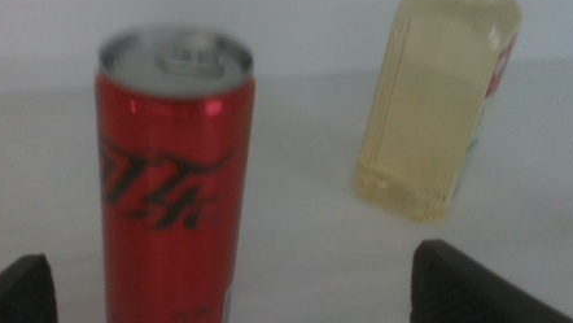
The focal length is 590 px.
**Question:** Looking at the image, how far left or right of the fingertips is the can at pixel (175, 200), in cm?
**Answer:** left by 1.9 centimetres

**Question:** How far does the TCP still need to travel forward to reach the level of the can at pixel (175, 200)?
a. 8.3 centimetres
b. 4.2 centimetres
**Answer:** a. 8.3 centimetres

